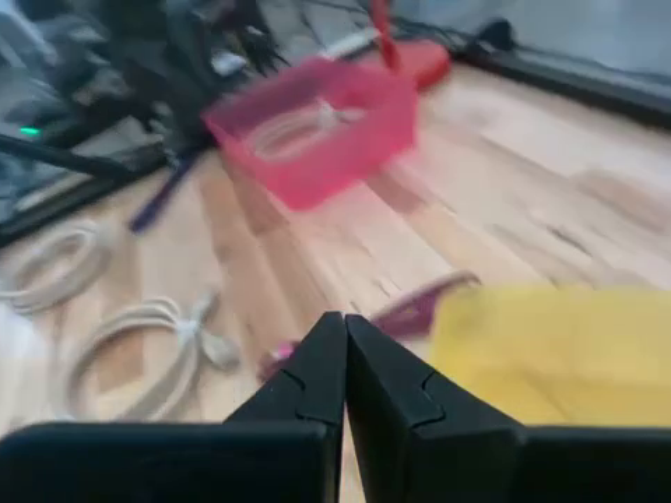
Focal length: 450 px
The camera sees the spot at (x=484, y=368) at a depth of 281 millimeters.
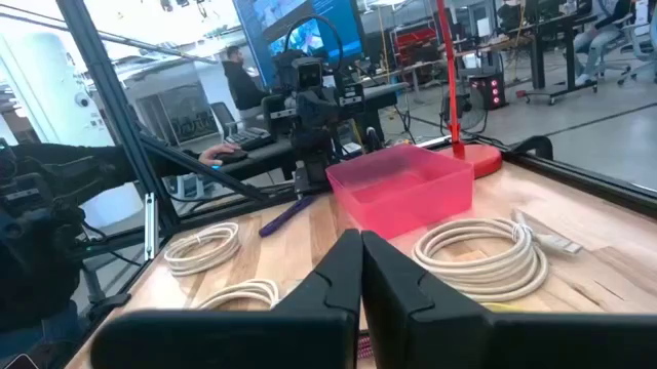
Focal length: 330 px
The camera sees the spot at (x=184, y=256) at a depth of 619 millimeters.
